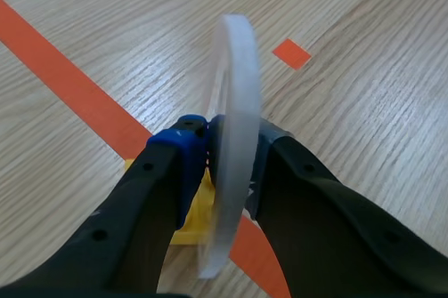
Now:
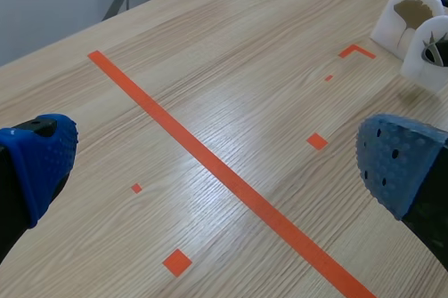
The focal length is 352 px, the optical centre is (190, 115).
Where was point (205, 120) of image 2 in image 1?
[79, 15]
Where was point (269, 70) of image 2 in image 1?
out of view
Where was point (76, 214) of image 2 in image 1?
out of view
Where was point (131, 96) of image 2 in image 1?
out of view
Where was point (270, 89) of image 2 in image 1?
out of view
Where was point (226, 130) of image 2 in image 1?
[121, 33]
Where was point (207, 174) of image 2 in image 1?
[73, 123]
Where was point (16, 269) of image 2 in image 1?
out of view
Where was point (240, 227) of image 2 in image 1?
hidden
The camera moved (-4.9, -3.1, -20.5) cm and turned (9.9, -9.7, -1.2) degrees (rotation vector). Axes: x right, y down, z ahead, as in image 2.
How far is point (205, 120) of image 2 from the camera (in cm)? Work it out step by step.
Same point in image 1: (79, 15)
Lens distortion: small
With the camera's turn undone = (79, 15) rotated by (-9.9, 9.7, 1.2) degrees = (146, 79)
Parallax in x = 146 − 205 = -59 px
Pixels from centre = 146 − 190 = -44 px
Depth = (focal length × move right − pixels from centre × move ahead) ÷ parallax = (352 × (-4.9) − (-44) × (-20.5)) ÷ (-59) = (-1724.8 − 902) ÷ (-59) = -2626.8 ÷ (-59) = 44.5 cm
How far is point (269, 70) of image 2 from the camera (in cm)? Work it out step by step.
Same point in image 1: out of view, so can't triangulate
Depth by eye ≈ 50.7 cm
